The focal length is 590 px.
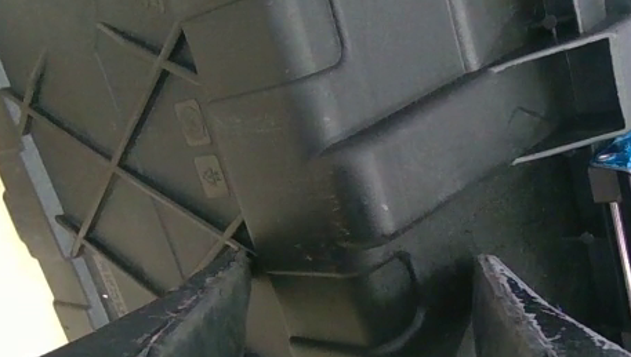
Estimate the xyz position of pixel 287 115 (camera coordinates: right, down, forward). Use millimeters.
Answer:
(-5, -12, 114)

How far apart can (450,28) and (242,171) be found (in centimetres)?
5.6

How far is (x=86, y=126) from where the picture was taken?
0.179 meters

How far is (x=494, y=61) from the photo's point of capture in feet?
0.452

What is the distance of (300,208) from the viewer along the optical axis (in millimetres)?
120

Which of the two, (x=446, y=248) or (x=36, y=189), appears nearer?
(x=446, y=248)

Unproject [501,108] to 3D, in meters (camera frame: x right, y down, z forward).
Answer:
(0.044, -0.017, 0.136)

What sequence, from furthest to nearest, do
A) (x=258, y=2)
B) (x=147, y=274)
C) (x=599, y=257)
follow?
1. (x=147, y=274)
2. (x=599, y=257)
3. (x=258, y=2)

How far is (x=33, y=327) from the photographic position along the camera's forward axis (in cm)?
28.8

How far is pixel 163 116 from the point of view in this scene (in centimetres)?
15.1

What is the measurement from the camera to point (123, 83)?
0.158m

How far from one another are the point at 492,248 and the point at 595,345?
53 millimetres

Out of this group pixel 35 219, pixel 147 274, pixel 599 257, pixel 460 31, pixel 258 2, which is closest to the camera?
pixel 258 2

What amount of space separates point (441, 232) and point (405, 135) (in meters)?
0.024

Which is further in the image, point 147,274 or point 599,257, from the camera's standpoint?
point 147,274

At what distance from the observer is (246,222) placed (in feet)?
0.435

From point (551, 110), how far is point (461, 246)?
0.154 ft

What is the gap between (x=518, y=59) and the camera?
136 millimetres

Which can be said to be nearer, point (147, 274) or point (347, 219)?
point (347, 219)

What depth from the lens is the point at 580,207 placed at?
0.157m

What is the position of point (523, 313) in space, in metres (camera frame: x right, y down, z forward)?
(0.036, 0.023, 0.098)

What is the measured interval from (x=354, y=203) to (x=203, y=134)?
0.155ft

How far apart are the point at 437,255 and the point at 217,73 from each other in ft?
0.194
